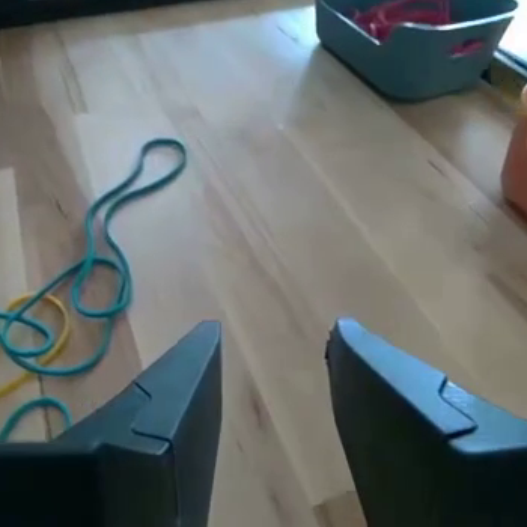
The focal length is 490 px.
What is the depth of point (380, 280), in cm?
24.9
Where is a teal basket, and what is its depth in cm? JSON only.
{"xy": [411, 65], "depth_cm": 33.9}
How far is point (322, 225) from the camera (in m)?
0.276
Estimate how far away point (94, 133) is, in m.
0.336
